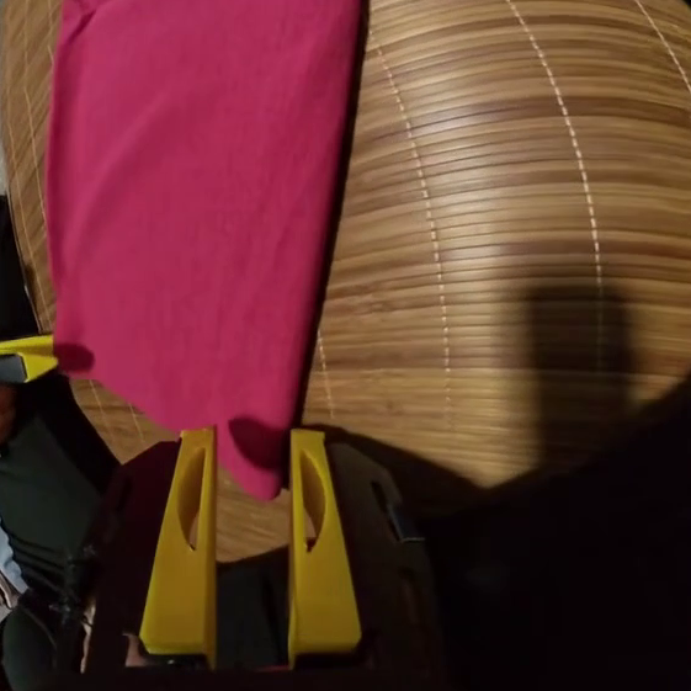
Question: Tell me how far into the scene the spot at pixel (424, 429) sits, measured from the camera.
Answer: Around 17.3 centimetres.

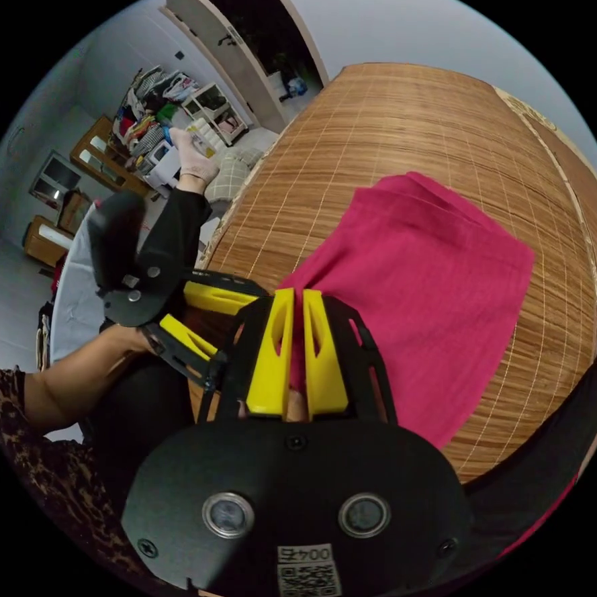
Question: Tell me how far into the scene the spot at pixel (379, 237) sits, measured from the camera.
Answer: Around 24.2 centimetres.

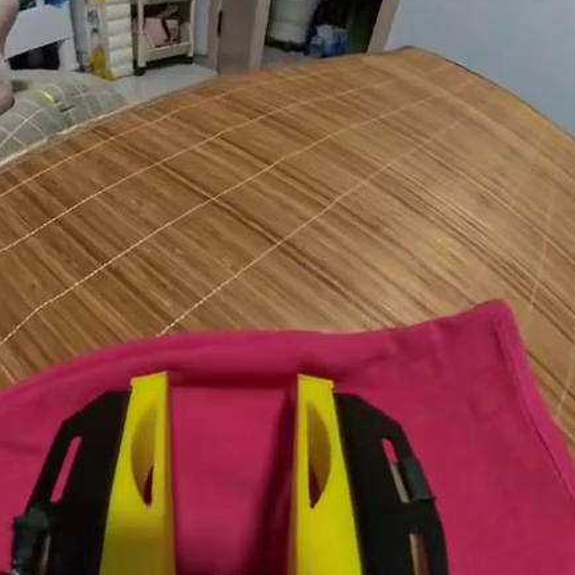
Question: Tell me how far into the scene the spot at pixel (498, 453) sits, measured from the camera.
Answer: Around 21.0 centimetres.

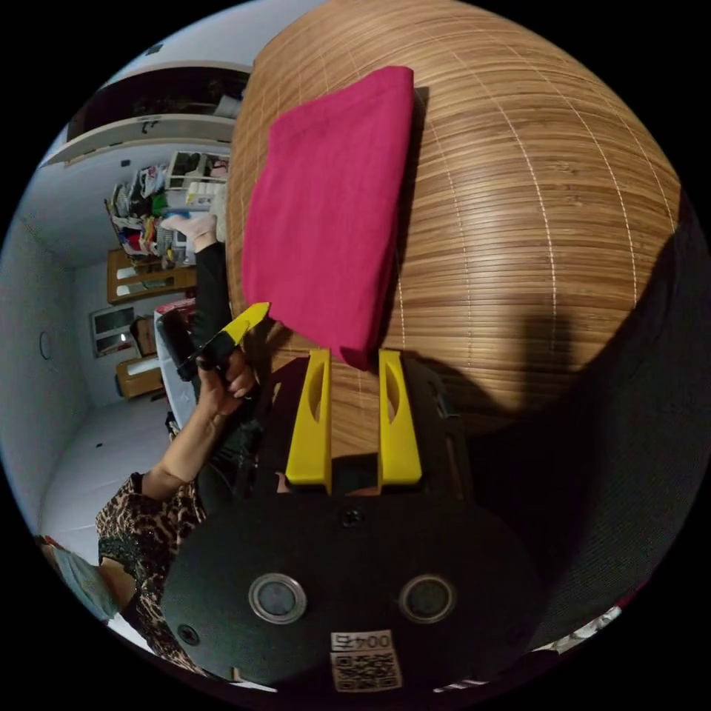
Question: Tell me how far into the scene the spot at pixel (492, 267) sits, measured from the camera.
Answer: Around 13.8 centimetres.

